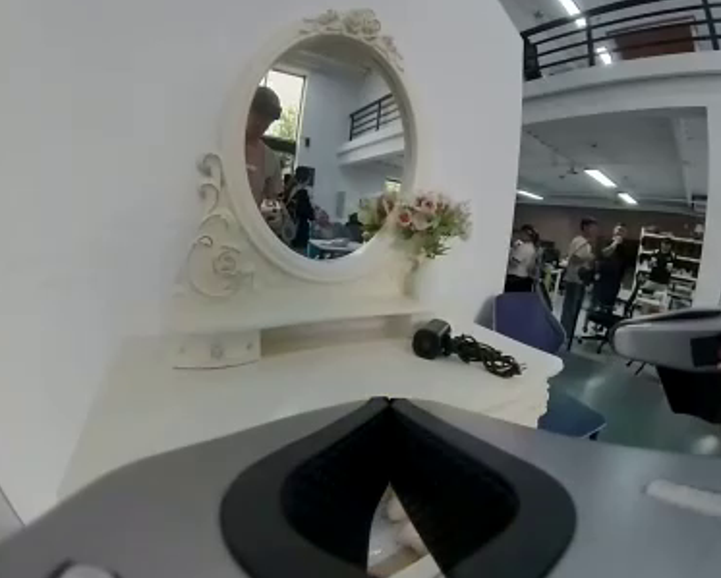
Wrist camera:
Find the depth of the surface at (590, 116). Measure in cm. About 198 cm from the camera.
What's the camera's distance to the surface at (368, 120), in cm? 71 cm or so.
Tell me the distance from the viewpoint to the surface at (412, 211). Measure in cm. Estimated at 69 cm.
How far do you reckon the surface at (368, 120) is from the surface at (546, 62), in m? It's about 3.18 m.
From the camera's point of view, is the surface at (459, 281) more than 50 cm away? Yes
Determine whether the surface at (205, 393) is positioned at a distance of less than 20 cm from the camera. No
